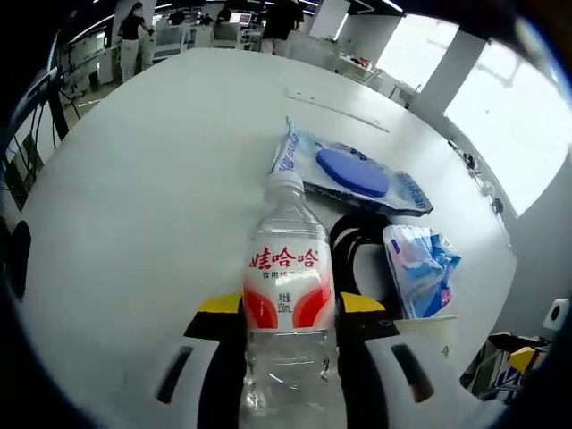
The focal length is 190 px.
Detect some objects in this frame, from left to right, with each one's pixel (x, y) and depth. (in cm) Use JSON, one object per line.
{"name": "blue white wipes packet", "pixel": [298, 152], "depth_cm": 21.7}
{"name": "blue white wipes packet", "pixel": [423, 262], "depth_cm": 13.0}

